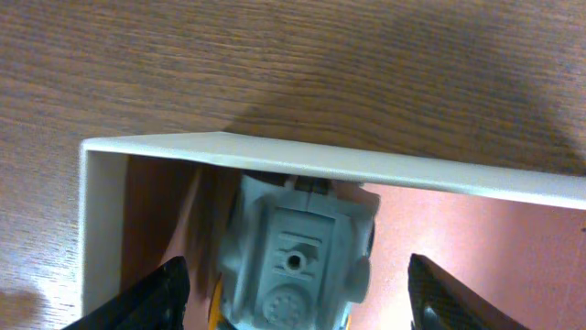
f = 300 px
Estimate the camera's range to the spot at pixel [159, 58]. 155 mm.
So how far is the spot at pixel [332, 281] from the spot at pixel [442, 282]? 30 mm.
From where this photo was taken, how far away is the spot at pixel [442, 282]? 75 mm.
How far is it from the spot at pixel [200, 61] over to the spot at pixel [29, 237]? 146 mm.
